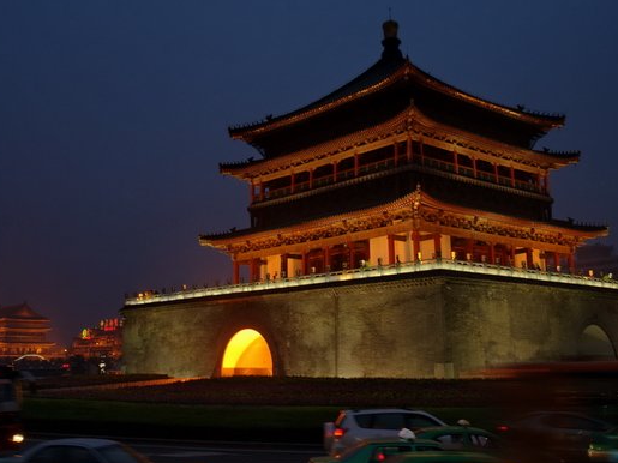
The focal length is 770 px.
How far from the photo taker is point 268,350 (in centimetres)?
4703

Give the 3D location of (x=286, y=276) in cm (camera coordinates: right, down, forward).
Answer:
(-130, 254, 4371)

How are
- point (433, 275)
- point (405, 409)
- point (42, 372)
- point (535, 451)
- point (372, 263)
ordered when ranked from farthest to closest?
1. point (42, 372)
2. point (372, 263)
3. point (433, 275)
4. point (405, 409)
5. point (535, 451)

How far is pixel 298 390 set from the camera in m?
32.8

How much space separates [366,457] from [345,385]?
2161 centimetres

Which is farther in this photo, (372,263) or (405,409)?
(372,263)

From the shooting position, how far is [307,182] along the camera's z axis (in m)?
46.8

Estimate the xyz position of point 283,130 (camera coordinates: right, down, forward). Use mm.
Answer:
(-1601, -6425, 48804)

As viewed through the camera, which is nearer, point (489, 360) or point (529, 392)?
point (529, 392)

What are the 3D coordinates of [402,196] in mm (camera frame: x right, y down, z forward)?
(4640, -1761, 38530)

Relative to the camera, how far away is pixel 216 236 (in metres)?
49.1

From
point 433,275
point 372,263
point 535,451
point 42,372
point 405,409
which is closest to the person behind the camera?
point 535,451

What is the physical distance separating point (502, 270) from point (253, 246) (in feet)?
55.5

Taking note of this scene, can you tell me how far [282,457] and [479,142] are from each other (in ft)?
94.1

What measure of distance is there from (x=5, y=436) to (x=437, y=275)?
70.3 feet

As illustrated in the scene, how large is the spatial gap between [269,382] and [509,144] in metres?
20.8

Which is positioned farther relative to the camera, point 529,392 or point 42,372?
point 42,372

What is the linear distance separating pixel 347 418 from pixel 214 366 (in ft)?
92.2

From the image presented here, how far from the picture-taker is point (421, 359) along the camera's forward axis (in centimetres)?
3432

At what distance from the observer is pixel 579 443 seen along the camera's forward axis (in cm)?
858

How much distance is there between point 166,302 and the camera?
154 feet

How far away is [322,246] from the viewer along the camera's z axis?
4436cm

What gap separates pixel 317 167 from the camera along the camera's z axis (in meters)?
47.2
